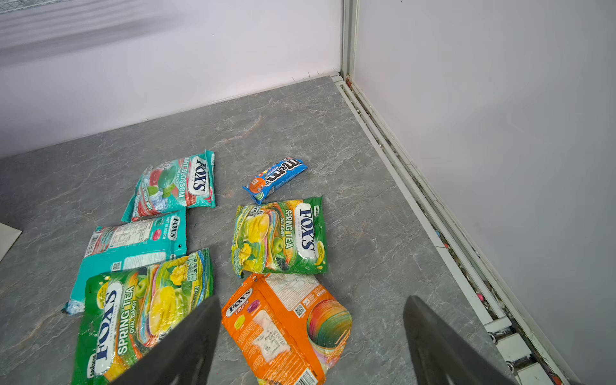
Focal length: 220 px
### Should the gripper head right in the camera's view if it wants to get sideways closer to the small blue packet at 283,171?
no

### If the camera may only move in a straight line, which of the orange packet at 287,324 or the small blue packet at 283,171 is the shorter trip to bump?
the orange packet

